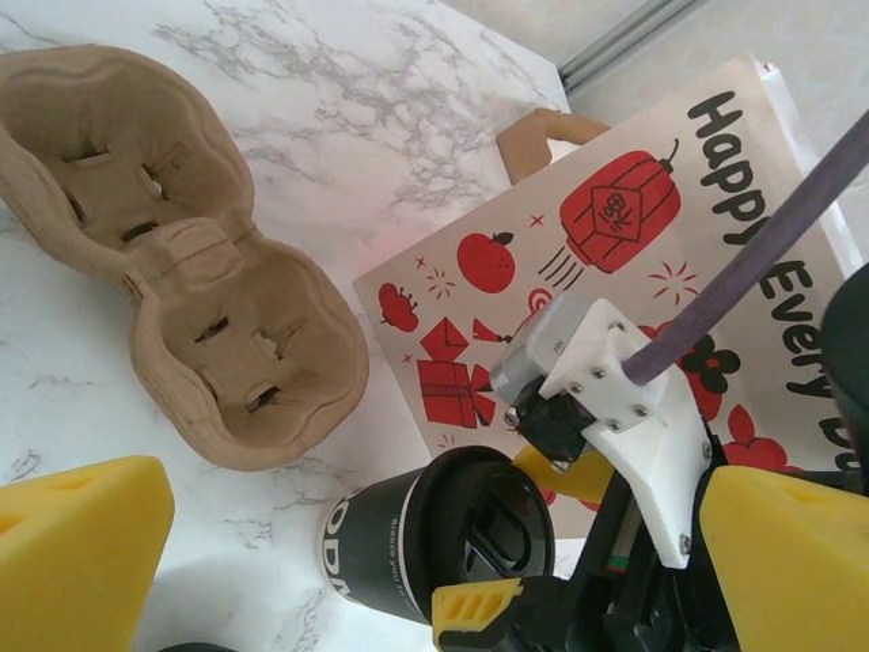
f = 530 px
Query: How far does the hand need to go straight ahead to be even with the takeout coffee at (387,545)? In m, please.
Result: 0.094
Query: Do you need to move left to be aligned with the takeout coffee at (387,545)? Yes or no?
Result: yes
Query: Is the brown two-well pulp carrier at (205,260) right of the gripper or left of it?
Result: left
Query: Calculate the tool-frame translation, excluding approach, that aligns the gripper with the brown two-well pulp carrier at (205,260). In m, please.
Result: 0.112 left, 0.025 down
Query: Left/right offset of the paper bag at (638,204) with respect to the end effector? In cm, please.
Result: 9.3 right
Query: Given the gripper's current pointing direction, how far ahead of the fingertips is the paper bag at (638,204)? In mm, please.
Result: 178
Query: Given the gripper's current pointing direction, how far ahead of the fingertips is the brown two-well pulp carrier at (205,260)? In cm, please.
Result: 16.4
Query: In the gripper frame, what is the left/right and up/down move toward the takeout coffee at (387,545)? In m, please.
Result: 0.023 left, 0.137 down
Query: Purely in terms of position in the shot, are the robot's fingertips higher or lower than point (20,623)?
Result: higher
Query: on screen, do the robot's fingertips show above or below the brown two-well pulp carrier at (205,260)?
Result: below
